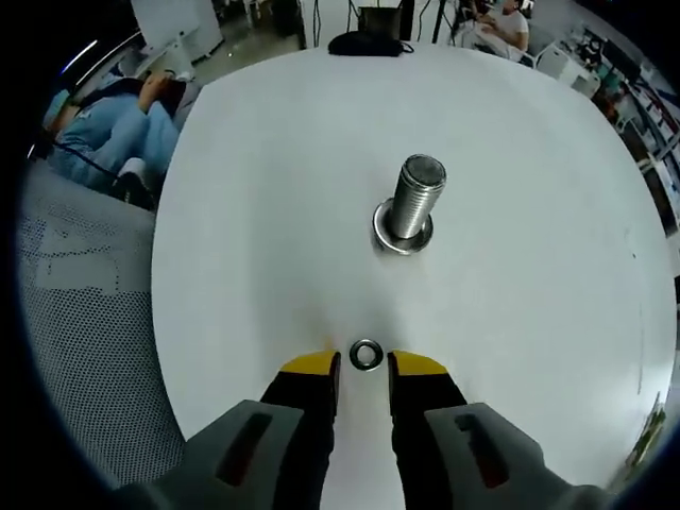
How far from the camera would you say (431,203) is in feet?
0.314

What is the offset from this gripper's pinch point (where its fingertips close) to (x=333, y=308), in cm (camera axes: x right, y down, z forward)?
(-2.6, -2.2, 0.4)

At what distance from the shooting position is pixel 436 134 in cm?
17.6

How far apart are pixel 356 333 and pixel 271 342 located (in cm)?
5.4

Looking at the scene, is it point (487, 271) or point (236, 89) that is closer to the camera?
point (487, 271)

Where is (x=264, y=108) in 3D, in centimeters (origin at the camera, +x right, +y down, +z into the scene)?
(-10.3, -16.0, 19.5)

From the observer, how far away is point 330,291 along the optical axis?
0.134 metres

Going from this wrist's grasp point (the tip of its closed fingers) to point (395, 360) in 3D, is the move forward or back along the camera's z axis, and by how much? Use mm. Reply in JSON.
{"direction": "back", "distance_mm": 30}

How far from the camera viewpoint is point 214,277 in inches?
5.42

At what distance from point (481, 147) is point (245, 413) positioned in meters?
0.250

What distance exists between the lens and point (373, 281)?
136mm

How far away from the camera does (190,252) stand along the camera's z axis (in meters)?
0.144

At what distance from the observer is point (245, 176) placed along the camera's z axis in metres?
0.164

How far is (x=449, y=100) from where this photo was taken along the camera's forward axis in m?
0.197

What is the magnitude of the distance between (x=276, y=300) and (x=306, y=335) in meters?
0.029

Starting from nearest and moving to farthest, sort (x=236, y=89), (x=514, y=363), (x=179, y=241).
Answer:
(x=514, y=363) → (x=179, y=241) → (x=236, y=89)

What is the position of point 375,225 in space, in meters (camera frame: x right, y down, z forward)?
(0.011, -0.016, 0.131)

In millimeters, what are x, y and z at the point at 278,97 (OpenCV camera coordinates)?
(-90, -180, 201)

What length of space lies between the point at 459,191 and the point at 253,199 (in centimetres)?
15.9

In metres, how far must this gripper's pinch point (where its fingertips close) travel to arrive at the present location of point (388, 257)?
0.055

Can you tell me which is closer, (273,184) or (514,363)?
(514,363)

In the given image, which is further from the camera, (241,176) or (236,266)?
(241,176)

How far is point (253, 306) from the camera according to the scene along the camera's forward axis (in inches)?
5.18

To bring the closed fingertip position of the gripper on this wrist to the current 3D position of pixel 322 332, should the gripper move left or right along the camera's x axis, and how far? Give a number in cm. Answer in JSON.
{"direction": "left", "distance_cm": 3.2}

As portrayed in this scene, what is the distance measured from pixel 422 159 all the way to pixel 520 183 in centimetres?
14.8

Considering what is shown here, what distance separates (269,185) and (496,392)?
0.745 feet

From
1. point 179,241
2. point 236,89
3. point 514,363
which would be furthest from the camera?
point 236,89
